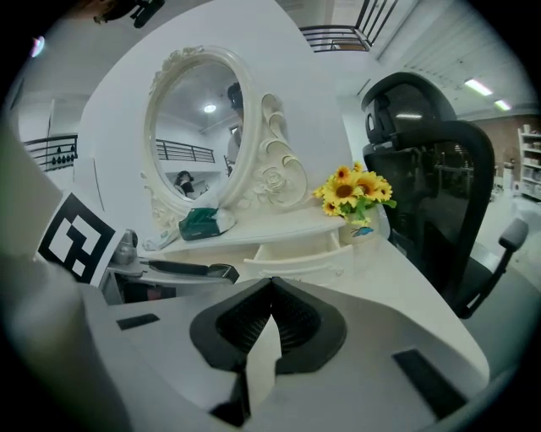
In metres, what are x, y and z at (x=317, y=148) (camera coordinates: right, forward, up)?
(0.130, 0.327, 0.190)

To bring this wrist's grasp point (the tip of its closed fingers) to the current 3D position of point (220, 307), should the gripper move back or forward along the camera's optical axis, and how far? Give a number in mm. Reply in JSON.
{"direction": "back", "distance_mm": 47}

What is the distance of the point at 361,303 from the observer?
0.057 meters

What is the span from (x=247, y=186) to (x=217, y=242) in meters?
0.171

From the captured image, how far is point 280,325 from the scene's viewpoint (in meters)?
0.089

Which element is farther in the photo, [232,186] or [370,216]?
[232,186]

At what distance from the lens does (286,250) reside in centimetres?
27.4

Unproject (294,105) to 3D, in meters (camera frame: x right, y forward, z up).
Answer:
(0.066, 0.292, 0.315)

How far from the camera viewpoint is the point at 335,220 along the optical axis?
225 millimetres

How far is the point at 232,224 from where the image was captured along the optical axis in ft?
1.220

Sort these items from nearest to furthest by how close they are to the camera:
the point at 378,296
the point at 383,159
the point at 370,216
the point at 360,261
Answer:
the point at 378,296 < the point at 360,261 < the point at 370,216 < the point at 383,159

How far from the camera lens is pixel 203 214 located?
32.3 centimetres

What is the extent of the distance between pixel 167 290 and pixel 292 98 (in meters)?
0.472

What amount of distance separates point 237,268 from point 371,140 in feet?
1.760

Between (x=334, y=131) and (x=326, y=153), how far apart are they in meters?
0.074

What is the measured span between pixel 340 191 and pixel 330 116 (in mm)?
240

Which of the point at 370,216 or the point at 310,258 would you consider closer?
the point at 310,258

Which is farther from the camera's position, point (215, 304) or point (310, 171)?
point (310, 171)

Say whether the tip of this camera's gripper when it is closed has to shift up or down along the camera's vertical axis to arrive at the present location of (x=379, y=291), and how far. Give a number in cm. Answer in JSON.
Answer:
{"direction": "down", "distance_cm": 6.4}

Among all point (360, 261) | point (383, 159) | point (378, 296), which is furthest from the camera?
point (383, 159)

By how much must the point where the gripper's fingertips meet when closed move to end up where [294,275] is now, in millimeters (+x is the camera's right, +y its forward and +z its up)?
(41, 70, -35)

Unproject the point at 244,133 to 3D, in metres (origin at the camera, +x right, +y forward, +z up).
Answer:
(-0.070, 0.300, 0.217)

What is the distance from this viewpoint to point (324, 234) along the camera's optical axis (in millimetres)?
254

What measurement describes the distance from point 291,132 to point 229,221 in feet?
1.018

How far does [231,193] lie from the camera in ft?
1.168

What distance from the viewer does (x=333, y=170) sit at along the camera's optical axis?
335mm

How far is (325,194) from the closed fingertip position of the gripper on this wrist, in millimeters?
223
